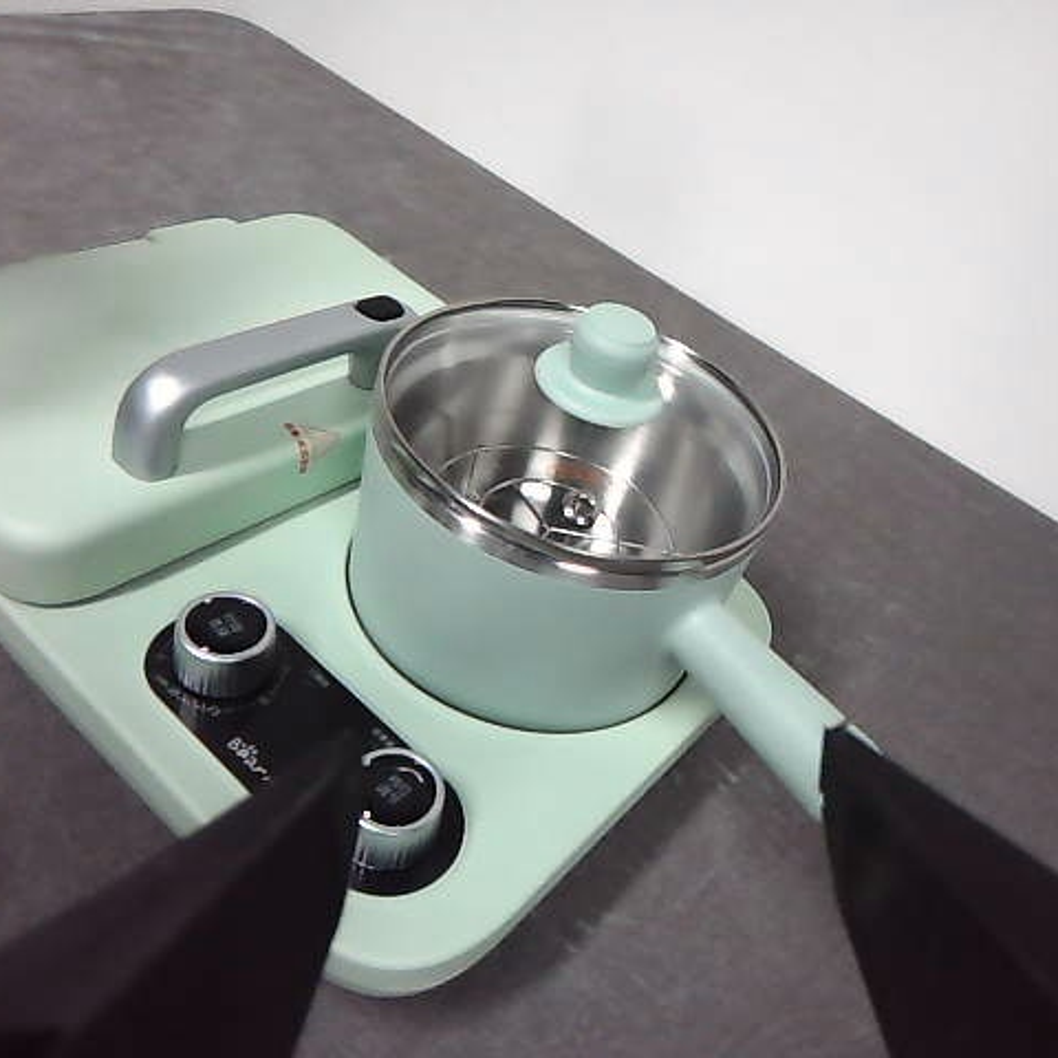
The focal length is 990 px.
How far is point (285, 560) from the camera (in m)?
0.403
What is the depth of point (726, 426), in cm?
40.8
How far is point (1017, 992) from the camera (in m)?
0.076
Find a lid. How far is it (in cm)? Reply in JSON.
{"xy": [556, 430], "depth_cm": 37.3}
